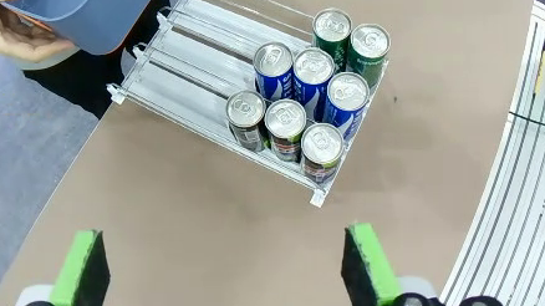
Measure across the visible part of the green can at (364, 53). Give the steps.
Real span ≈ 4.8 cm
Opposite edges: (349, 49), (385, 60)
Apparent span = √((385 - 349)² + (60 - 49)²) = 38 px
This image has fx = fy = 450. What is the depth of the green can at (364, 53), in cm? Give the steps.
Distance from the camera = focal length × real span / apparent span = 450 × 4.8 / 38 = 56.8 cm
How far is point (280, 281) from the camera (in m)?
0.585
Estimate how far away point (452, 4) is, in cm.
71.4
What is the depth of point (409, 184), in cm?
61.0
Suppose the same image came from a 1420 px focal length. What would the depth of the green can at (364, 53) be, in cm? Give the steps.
Distance from the camera = focal length × real span / apparent span = 1420 × 4.8 / 38 = 179.4 cm
